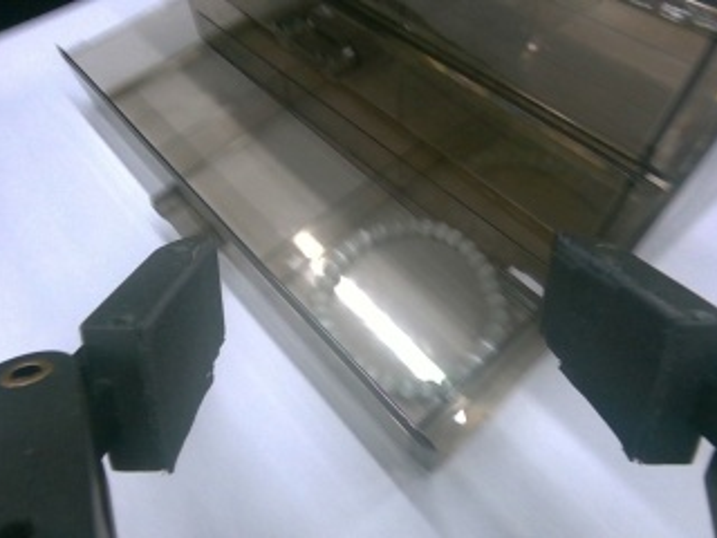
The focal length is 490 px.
(1) Tell me the distance from the camera to the spot at pixel (523, 427). A rough figure will do. Reply in plain English.
Solution: Maybe 143 mm.
(2) ok so the spot at pixel (77, 178) and the spot at pixel (659, 447), which one is further away from the camera in this shot
Reply in plain English.
Solution: The spot at pixel (77, 178) is the more distant one.
(3) Estimate the distance between the camera and the spot at pixel (149, 119). A rough figure will do. Reply in plain English.
Solution: That's 225 mm.
(4) What's the depth of the spot at pixel (702, 135) in this frame? A rough figure will do. Reply in plain English.
Solution: Roughly 88 mm from the viewpoint.
(5) What's the z-distance of the spot at pixel (272, 359) from the camera? A rough figure will do. Reply in plain English.
Solution: The spot at pixel (272, 359) sits about 159 mm away.
